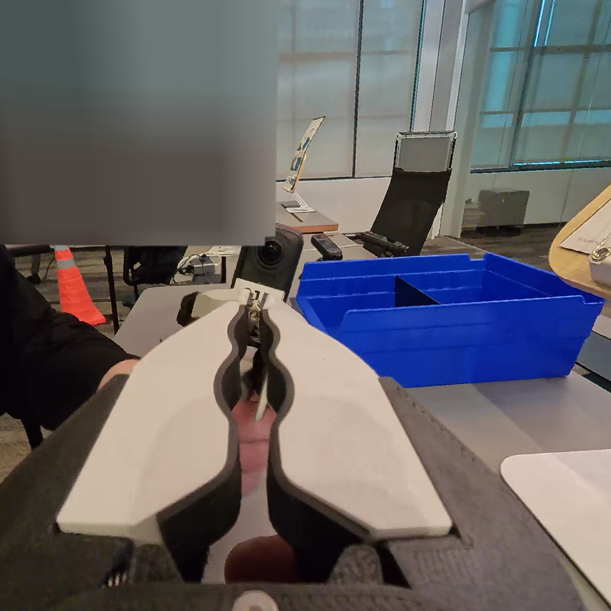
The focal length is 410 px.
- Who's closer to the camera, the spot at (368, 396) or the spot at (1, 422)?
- The spot at (368, 396)
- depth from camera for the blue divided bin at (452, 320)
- 43.5 cm
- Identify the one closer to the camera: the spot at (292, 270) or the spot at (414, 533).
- The spot at (414, 533)
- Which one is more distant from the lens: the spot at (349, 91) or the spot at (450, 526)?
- The spot at (349, 91)
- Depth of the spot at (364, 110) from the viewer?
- 523.8 cm
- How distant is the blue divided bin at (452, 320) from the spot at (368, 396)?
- 36.7 cm
